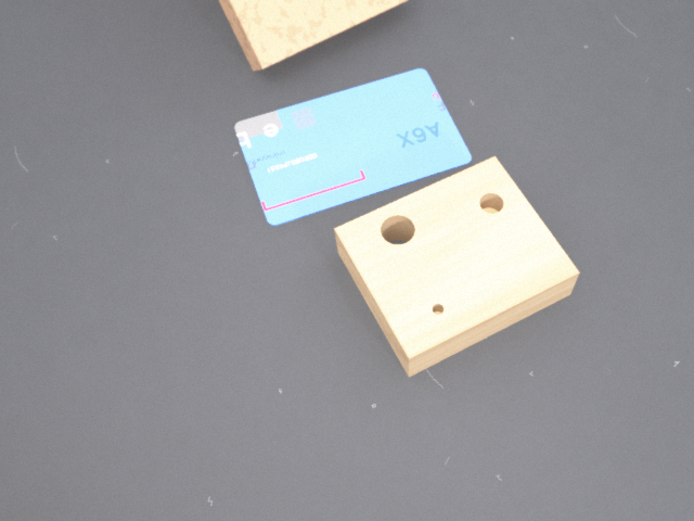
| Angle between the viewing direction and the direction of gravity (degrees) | 29 |
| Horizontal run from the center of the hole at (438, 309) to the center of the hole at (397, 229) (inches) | 1.4 |
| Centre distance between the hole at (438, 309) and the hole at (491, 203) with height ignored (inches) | 1.9 |
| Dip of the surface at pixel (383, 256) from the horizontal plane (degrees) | 0 |
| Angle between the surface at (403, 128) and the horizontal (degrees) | 0 |
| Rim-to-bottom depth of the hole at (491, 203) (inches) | 0.4 |
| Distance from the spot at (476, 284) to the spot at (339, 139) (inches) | 3.7 |
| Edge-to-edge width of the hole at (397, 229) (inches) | 0.5 |
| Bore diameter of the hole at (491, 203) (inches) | 0.4 |
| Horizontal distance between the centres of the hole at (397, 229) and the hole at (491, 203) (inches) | 1.4 |
